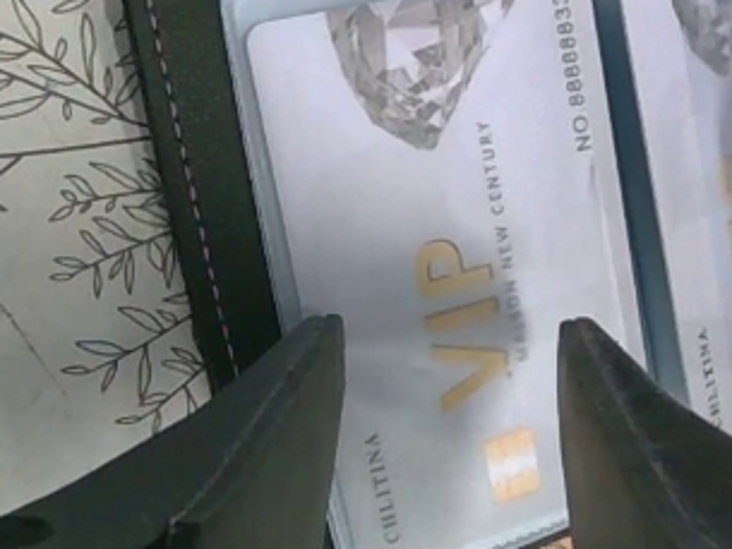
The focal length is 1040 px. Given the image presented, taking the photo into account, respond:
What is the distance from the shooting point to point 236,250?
14.8 cm

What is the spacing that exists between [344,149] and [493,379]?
44 mm

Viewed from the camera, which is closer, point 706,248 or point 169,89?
point 169,89

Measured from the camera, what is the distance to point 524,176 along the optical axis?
0.527ft

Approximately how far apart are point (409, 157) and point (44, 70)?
0.052 m

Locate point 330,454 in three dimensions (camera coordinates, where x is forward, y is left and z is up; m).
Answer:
(0.139, 0.004, -0.024)

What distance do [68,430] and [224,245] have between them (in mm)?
32

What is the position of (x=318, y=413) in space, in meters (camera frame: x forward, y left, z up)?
(0.126, 0.005, -0.016)

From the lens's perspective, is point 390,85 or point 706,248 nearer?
point 390,85

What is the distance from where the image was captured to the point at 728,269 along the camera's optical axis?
0.594 ft

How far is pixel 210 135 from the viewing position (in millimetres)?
145

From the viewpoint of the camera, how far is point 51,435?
0.143m

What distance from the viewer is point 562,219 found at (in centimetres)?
16.5

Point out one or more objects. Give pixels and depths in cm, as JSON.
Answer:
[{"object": "card holder", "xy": [176, 104], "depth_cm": 14.3}]

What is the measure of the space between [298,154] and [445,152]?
0.075 feet

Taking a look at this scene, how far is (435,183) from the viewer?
0.509 feet

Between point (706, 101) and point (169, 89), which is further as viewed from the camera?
point (706, 101)

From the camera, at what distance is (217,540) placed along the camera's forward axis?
0.078 metres
